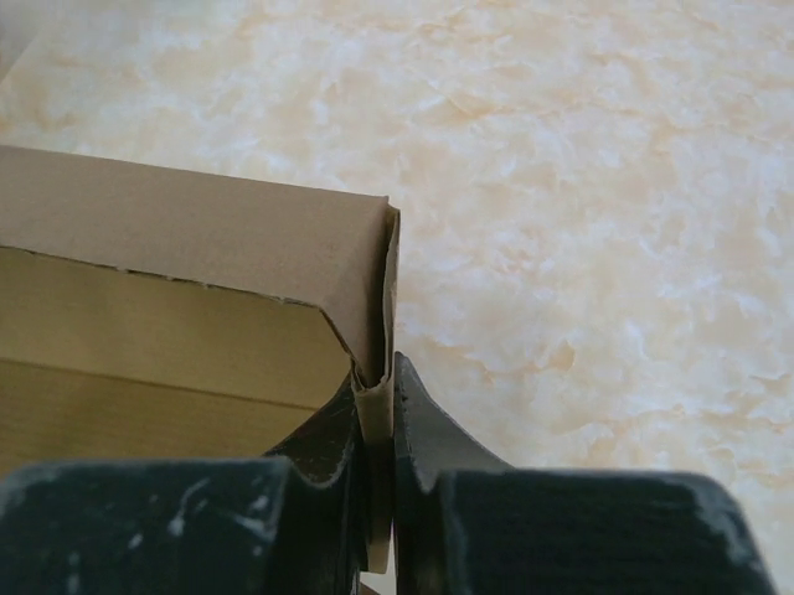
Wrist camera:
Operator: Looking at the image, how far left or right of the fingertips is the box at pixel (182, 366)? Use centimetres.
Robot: 7.3 left
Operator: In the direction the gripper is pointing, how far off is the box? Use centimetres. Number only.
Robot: 1.3
